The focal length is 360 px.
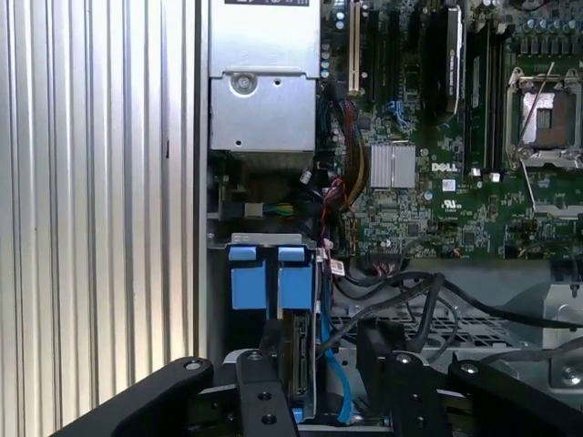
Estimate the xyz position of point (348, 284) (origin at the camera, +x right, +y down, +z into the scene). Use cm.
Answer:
(6.0, 6.4, 37.6)

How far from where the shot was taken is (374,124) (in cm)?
36.1

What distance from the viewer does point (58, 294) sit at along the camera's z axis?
1.215ft

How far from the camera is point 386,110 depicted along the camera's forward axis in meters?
0.359

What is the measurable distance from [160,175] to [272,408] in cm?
32.7

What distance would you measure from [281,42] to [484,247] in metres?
0.291

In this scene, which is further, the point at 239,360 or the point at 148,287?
the point at 148,287

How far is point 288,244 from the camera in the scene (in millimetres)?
227

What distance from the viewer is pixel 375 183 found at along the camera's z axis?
0.358 m

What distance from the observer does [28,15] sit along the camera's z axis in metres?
0.362

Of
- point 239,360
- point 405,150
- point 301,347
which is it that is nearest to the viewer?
point 239,360

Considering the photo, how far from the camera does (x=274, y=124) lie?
215mm

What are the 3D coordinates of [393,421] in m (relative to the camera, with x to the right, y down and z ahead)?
(0.024, 0.047, 0.084)

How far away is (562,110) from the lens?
0.363 metres

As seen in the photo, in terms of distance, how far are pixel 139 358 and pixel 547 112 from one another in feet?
1.608

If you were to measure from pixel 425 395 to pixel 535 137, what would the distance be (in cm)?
37.0

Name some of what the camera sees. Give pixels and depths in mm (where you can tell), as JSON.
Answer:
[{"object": "blue cable", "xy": [342, 383]}, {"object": "disk", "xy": [297, 361], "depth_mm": 235}]

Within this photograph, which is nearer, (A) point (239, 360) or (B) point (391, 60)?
(A) point (239, 360)
